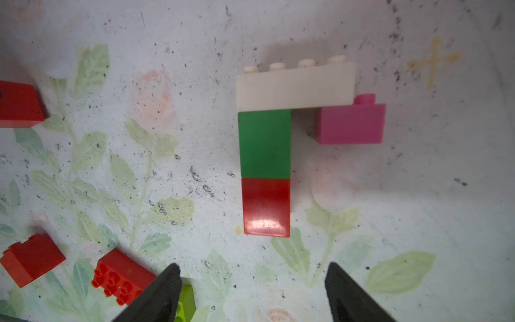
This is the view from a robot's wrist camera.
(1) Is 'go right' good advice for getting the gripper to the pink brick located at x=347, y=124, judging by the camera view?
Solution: Yes
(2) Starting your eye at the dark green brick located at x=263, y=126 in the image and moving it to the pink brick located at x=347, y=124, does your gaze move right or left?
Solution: Right
